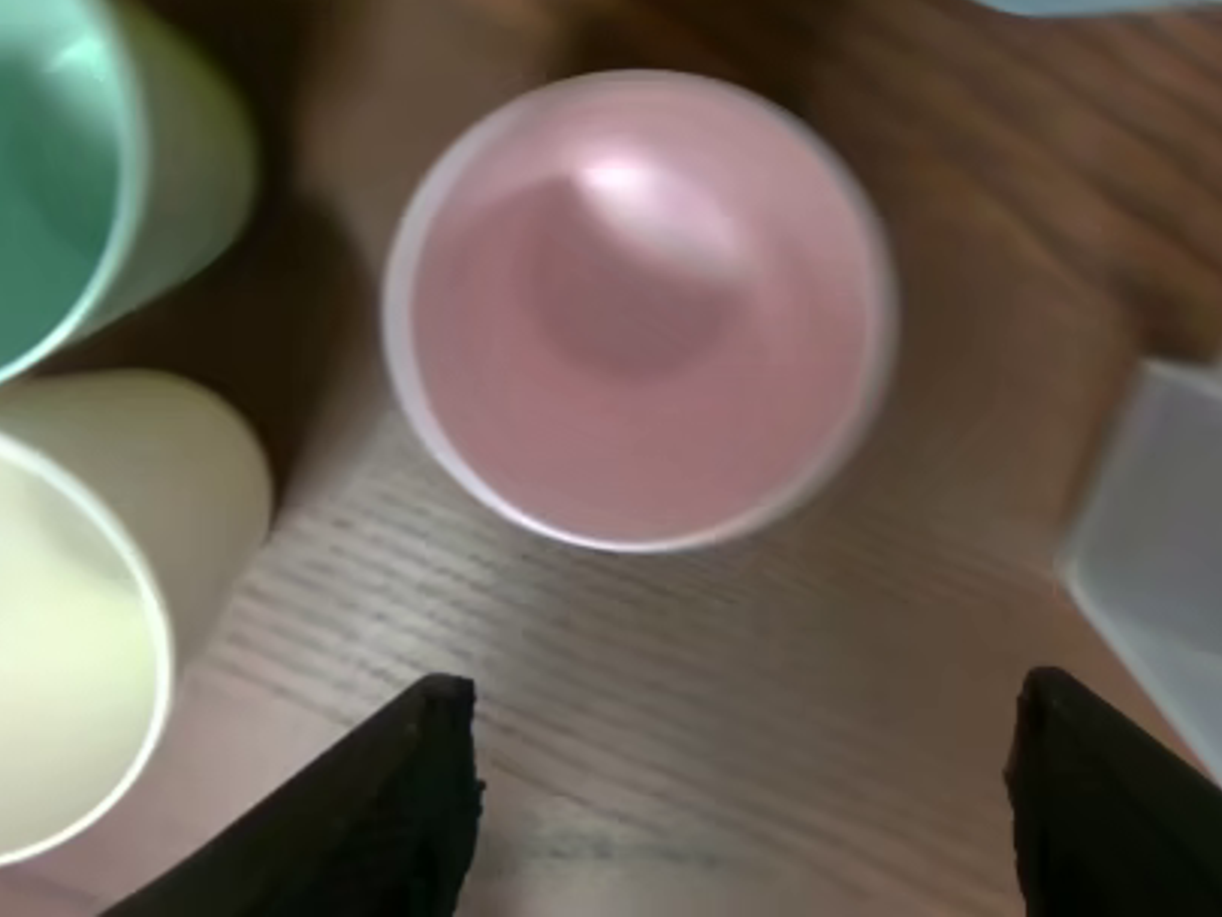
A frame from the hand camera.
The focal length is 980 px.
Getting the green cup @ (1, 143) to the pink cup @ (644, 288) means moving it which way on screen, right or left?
right
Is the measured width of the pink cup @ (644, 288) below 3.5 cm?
no
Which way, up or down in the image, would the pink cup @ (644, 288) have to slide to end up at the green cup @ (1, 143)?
up
